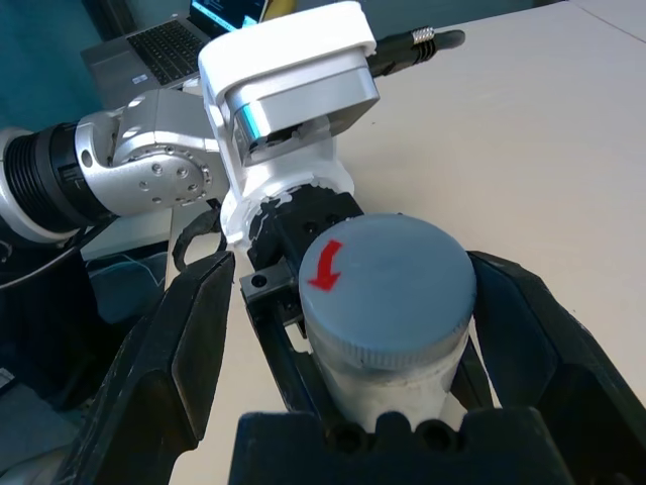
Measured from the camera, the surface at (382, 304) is 105 mm away.
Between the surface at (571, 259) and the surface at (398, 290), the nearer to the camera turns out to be the surface at (398, 290).
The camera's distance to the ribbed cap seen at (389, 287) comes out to 108 mm.
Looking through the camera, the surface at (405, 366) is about 100 mm away.
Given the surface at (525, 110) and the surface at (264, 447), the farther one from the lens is the surface at (525, 110).
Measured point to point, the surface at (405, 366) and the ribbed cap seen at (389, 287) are 21 mm apart.
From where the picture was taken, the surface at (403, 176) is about 415 mm away.
